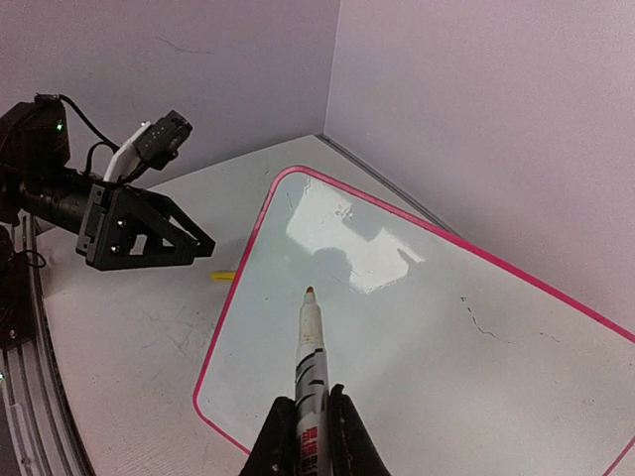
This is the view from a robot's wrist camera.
- depth of point [163, 240]
- About 27cm
- If I drew a straight line from point [287, 239] to point [173, 398], how long would it be?
- About 27cm
- What's the camera's distance to point [287, 239]?
- About 29cm
- I'm wondering how far point [163, 240] is from point [497, 416].
- About 32cm
- What's the extra depth of point [406, 66] beyond point [102, 461]?
- About 32cm
- depth from camera for point [353, 112]
- About 80cm
